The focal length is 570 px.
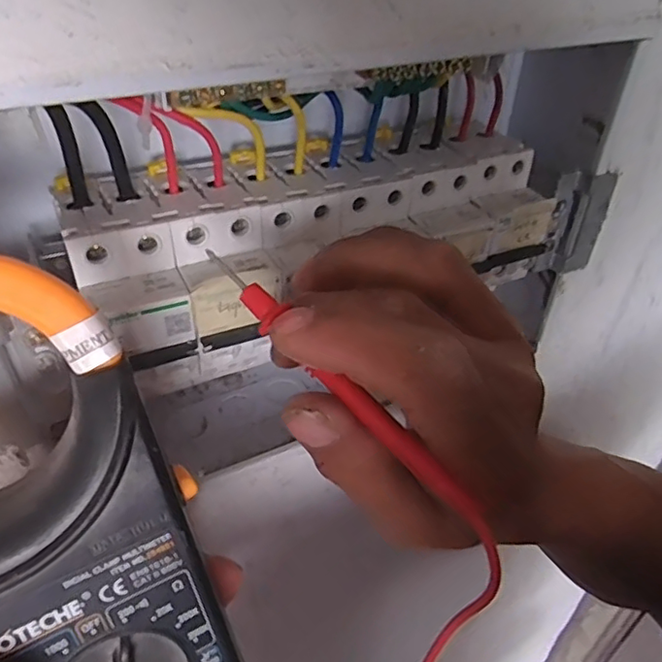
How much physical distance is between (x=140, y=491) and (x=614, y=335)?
1.134 ft

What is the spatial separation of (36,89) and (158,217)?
0.07 meters

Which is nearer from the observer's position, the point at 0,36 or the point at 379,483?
the point at 0,36

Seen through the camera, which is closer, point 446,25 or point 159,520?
point 159,520

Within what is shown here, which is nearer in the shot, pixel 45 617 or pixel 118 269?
pixel 45 617

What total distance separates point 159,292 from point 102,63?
7.9 cm

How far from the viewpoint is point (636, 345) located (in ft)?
1.37

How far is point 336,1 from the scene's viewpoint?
17.6 cm

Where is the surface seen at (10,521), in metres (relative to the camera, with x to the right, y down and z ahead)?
(-0.081, 0.048, 0.143)

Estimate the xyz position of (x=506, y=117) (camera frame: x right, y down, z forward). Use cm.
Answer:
(10.2, -12.4, 33.0)

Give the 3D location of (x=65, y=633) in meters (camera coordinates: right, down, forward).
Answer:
(-0.071, 0.081, 0.152)

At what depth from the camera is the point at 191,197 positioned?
22.7 centimetres

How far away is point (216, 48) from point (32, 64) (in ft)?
0.16

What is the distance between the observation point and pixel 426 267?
180 millimetres

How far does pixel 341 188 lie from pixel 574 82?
0.14 m

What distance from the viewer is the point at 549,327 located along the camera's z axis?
0.34 meters

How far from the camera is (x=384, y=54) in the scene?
0.625 ft

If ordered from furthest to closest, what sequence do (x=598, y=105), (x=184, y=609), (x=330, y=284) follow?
(x=598, y=105) → (x=330, y=284) → (x=184, y=609)

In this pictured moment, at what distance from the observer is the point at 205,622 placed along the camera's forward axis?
16.9cm

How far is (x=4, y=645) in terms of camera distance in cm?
14.5

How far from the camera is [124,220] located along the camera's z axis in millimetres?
209

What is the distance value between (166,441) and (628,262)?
285 mm

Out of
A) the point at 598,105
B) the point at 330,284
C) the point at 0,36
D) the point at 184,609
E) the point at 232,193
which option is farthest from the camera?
the point at 598,105
